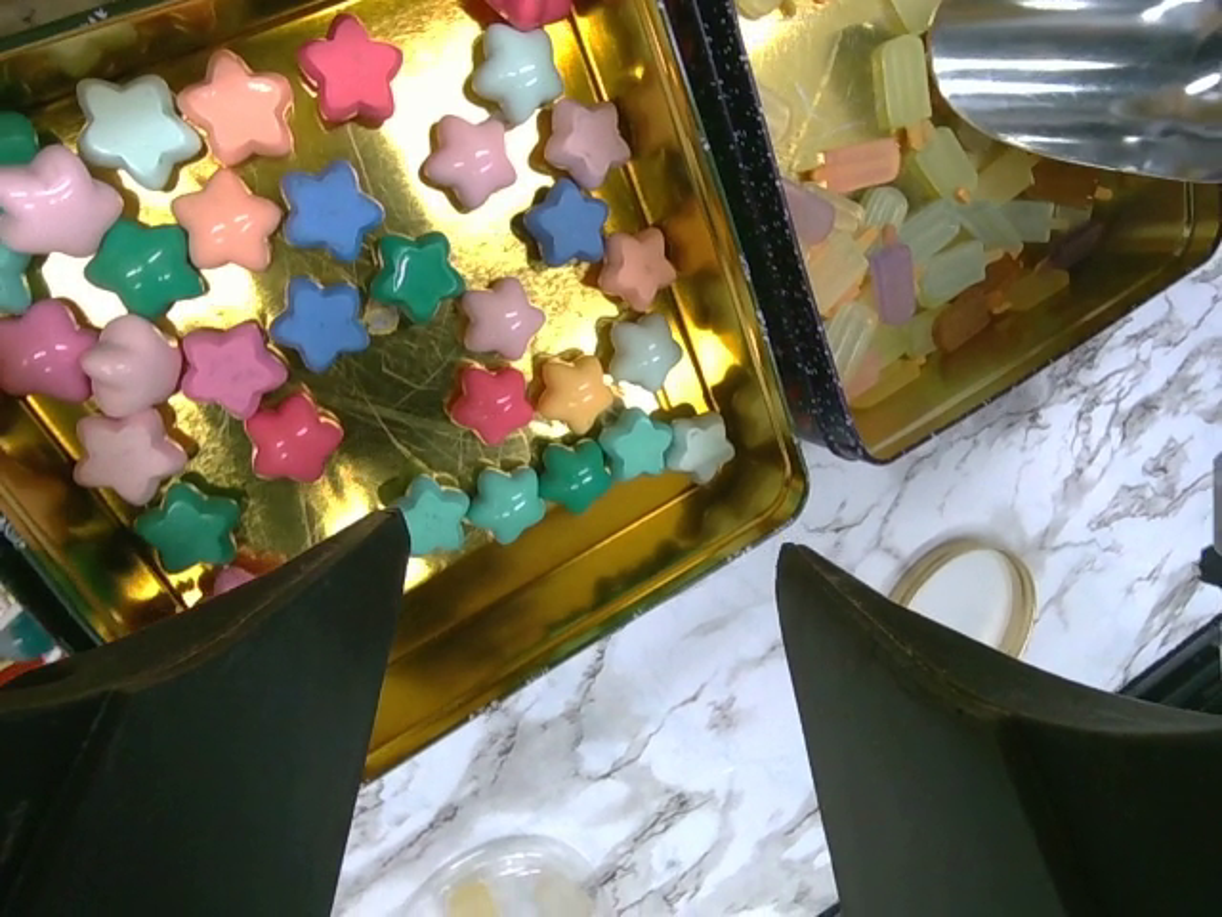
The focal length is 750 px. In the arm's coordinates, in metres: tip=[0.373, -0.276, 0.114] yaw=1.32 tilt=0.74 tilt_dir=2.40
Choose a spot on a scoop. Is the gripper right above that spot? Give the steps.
Scoop: pixel (1110, 85)
Going straight down, the gripper lands at: (487, 473)
Offset right in the picture ≈ 0.181 m
Offset up in the picture ≈ 0.110 m
Picture right, in the arm's axes = (cos(yaw), sin(yaw)) = (cos(1.32), sin(1.32)) = (0.248, 0.969)
Picture up, in the arm's axes = (-sin(yaw), cos(yaw)) = (-0.969, 0.248)
Move = offset right · picture right + offset up · picture up = 0.181 · (0.248, 0.969) + 0.110 · (-0.969, 0.248) = (-0.062, 0.203) m
Target = tip + move = (0.373, -0.276) + (-0.062, 0.203) = (0.311, -0.073) m
Length of the move = √((-0.062)² + 0.203²) = 0.212 m
Lined up (within 0.02 m)? 0.212 ≥ 0.02, so no
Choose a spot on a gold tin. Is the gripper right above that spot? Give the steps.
Gold tin: pixel (493, 616)
Going straight down, the gripper lands at: (487, 473)
Offset right in the picture ≈ 0.000 m
Offset up in the picture ≈ -0.047 m
Picture right, in the arm's axes = (cos(yaw), sin(yaw)) = (cos(1.32), sin(1.32)) = (0.248, 0.969)
Picture up, in the arm's axes = (-sin(yaw), cos(yaw)) = (-0.969, 0.248)
Move = offset right · picture right + offset up · picture up = 0.000 · (0.248, 0.969) + (-0.047) · (-0.969, 0.248) = (0.046, -0.012) m
Target = tip + move = (0.373, -0.276) + (0.046, -0.012) = (0.419, -0.288) m
Length of the move = √(0.046² + (-0.012)²) = 0.048 m
Lined up (within 0.02 m)? 0.048 ≥ 0.02, so no
